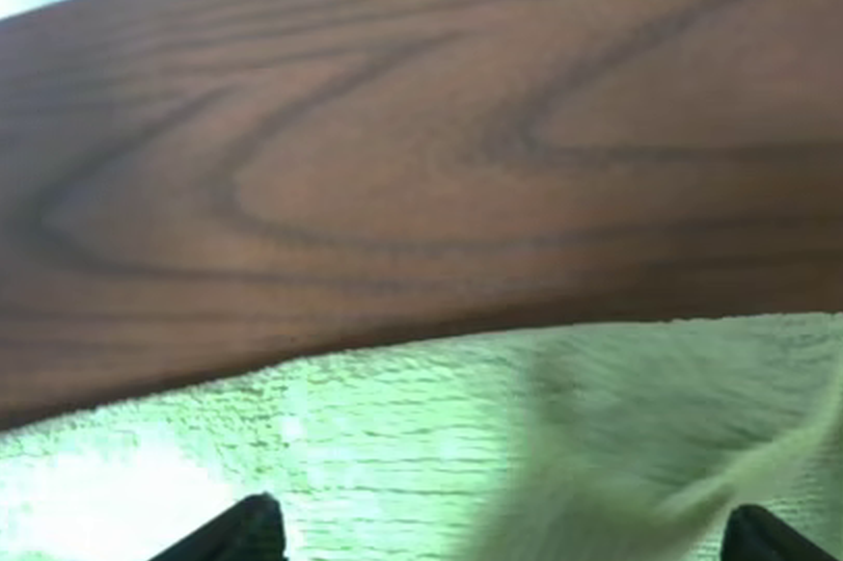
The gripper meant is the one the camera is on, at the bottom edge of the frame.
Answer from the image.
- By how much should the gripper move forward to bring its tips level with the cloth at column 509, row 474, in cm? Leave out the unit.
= 5.6
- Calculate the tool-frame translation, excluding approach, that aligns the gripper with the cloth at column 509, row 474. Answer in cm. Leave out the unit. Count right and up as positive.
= [0.2, -3.1]
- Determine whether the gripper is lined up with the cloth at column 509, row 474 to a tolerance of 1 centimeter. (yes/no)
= no
